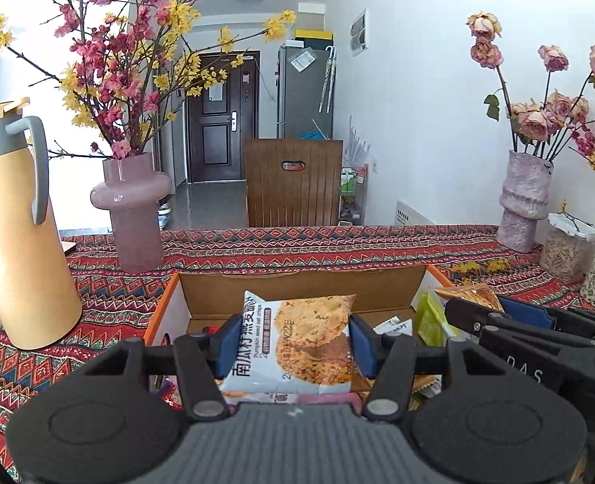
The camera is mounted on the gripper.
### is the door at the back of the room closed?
yes, it's shut

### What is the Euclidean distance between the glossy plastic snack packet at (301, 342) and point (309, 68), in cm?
309.6

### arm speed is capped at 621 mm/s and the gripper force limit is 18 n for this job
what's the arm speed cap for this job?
the arm speed is capped at 621 mm/s.

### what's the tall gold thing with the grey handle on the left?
a jug or thermos pitcher

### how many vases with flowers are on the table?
two

